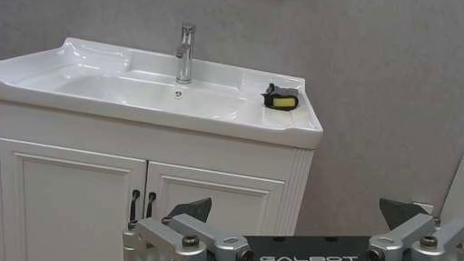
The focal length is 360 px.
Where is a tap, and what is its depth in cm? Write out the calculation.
Location: (183, 53)
Opposite edges: (182, 83), (186, 24)
Span in pixels = √((186 − 182)² + (83 − 24)²) = 59 px
True span ≈ 19.2 cm
Depth = focal length × true span ÷ span in pixels = 360 × 19.2 ÷ 59 = 117.2 cm
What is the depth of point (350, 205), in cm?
144.1
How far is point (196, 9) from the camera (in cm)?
117.5
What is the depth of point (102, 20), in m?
1.170
